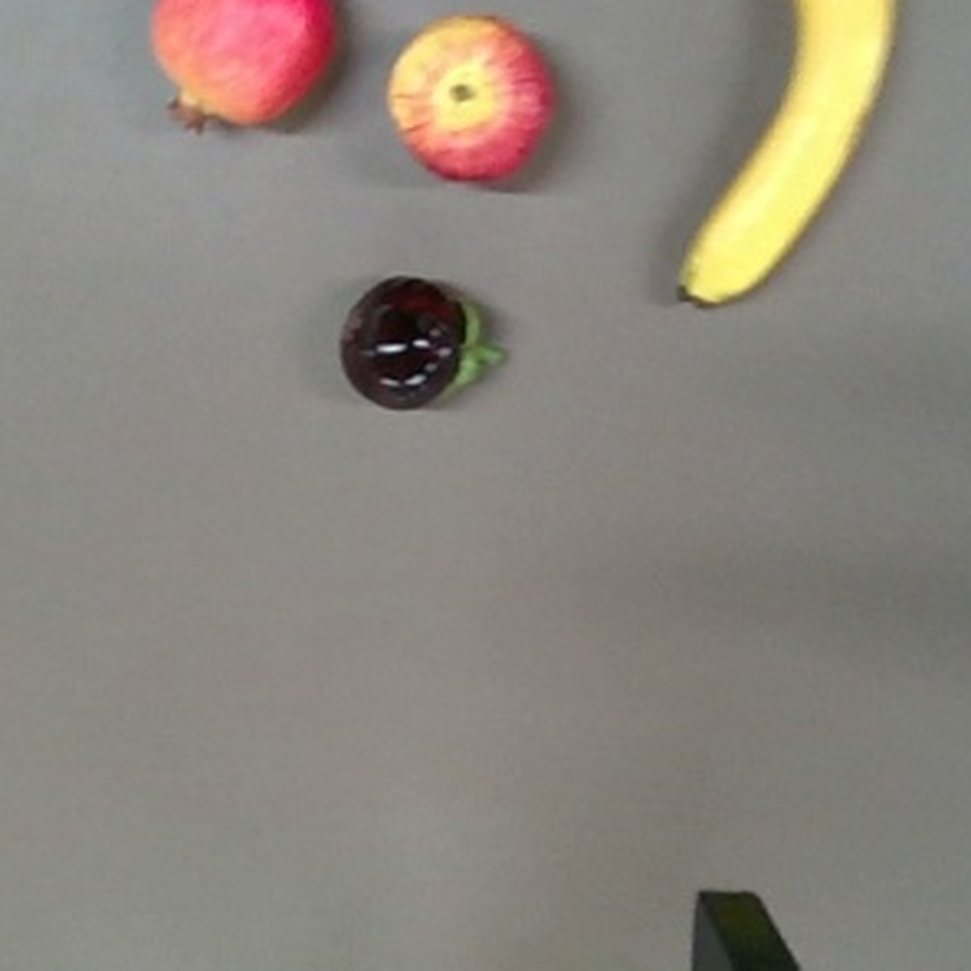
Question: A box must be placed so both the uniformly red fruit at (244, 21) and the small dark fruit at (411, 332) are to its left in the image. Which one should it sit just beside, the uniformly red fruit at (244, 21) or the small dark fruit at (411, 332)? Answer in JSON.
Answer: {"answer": "the small dark fruit"}

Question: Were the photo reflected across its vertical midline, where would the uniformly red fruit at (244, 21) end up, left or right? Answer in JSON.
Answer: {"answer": "right"}

